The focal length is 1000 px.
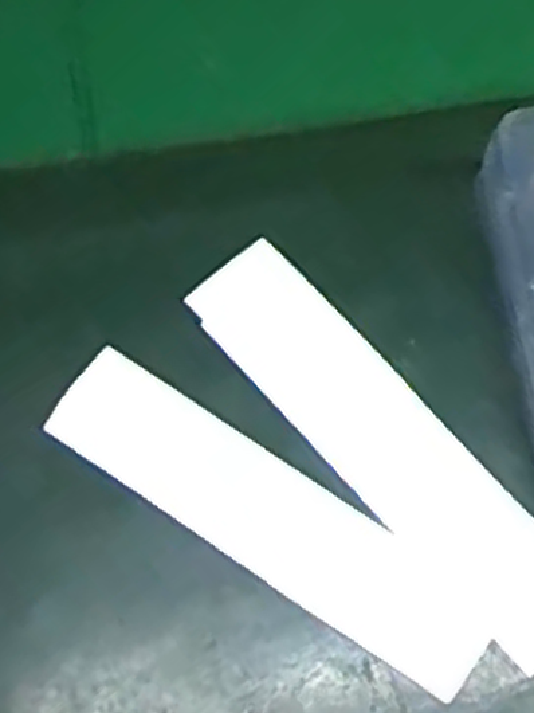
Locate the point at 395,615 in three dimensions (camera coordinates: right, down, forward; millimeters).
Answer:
(55, 110, 417)

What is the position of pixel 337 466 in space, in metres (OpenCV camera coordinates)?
(0.032, 0.050, 0.453)

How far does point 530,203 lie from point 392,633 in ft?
0.656

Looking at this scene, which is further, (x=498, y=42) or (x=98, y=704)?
(x=498, y=42)

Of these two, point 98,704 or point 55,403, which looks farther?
point 55,403

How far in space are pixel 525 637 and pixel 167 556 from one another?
0.160 m

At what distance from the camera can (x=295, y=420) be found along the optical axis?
0.463 metres

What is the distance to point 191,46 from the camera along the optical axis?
53.9 centimetres

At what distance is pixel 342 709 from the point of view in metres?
0.408

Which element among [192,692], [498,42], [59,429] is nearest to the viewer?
[192,692]

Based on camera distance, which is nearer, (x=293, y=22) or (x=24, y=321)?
(x=24, y=321)

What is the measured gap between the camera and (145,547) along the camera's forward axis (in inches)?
17.31

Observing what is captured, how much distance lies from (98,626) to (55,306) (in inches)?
5.99

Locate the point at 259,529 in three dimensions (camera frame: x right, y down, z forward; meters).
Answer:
(-0.003, 0.076, 0.436)

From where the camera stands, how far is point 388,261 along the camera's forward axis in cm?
48.6

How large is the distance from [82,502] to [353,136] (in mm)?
226

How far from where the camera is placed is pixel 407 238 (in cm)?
48.9

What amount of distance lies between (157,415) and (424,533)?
132 millimetres

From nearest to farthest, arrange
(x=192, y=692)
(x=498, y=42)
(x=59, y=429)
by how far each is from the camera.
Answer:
(x=192, y=692) < (x=59, y=429) < (x=498, y=42)

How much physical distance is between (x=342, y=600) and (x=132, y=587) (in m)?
0.093

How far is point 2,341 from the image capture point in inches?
18.73

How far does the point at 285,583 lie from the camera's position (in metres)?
0.425

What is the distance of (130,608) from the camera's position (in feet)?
1.407
